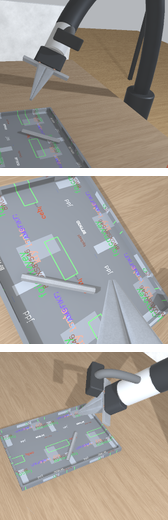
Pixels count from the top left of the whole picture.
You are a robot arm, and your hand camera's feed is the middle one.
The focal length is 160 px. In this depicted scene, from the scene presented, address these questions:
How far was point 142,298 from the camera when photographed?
21.5 cm

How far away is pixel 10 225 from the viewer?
199 millimetres

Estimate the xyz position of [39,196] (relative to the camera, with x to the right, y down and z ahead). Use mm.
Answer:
(-61, -85, 220)

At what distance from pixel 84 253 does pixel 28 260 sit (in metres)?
0.07

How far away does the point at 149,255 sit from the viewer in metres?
0.24

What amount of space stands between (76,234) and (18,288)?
96mm

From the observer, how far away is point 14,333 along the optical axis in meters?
0.17

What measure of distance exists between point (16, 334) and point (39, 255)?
0.281 feet

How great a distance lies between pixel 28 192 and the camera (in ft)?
0.72

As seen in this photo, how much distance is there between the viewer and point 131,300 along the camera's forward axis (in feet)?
0.69

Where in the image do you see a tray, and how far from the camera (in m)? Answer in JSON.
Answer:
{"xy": [66, 249], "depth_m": 0.208}

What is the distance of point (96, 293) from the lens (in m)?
0.20

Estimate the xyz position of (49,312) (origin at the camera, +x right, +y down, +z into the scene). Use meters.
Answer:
(-0.038, 0.057, 0.183)

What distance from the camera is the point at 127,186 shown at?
27.2 cm

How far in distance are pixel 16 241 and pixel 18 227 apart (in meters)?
0.02
